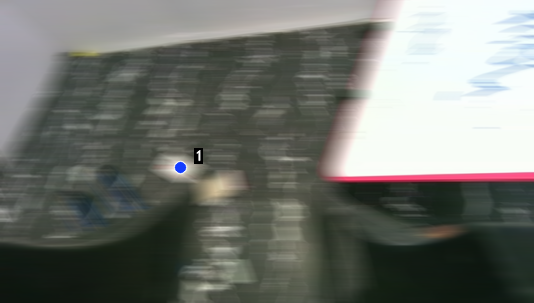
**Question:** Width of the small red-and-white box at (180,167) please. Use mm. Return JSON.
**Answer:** {"result_mm": 39}

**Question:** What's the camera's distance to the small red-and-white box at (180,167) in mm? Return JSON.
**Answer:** {"result_mm": 492}

